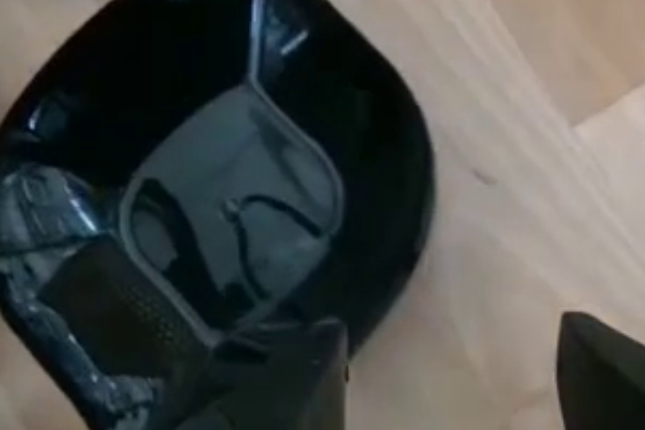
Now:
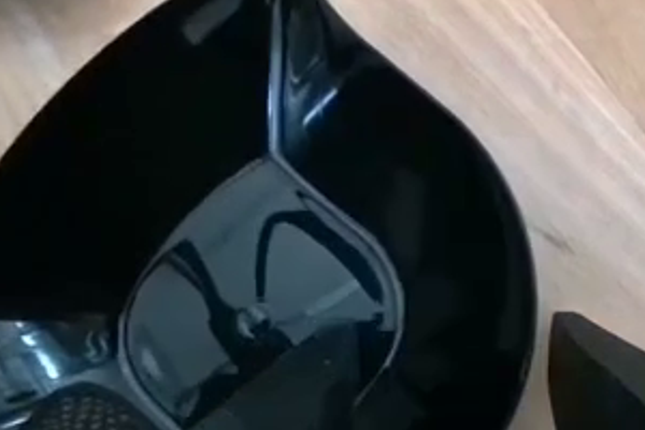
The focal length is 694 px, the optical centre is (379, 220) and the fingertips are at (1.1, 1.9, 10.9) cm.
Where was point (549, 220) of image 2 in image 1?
[477, 160]
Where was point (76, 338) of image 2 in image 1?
[101, 205]
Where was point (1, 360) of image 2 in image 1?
[58, 211]
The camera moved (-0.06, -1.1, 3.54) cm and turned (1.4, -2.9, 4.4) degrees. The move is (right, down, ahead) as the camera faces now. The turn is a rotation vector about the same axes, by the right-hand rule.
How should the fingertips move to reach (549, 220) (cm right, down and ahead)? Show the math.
Same point in image 1: (477, 160)
Lens distortion: small
Corrected for the turn = (477, 160) rotated by (-1.4, 2.9, -4.4) degrees = (509, 168)
Disparity in y = 168 - 220 = -52 px
Pixels from centre = 168 - 220 = -52 px
Depth = (focal length · move down - pixels from centre · move ahead) / disparity = (694 · (-1.1) - (-52) · 3.54) / (-52) = (-763.4 - (-184.08)) / (-52) = -579.32 / (-52) = 11.1 cm
Right of the camera = (x - centre x) · depth / focal length = (549 - 379) · 11.1 / 694 = 2.7 cm
Down from the camera = (y - centre y) · depth / focal length = (220 - 220) · 11.1 / 694 = 0.0 cm
From the fingertips = (right, down, depth) - fingertips = (2.7, 0.0, 11.1) - (1.1, 1.9, 10.9) = (1.6, -1.9, 0.2) cm
Between the fingers? maybe
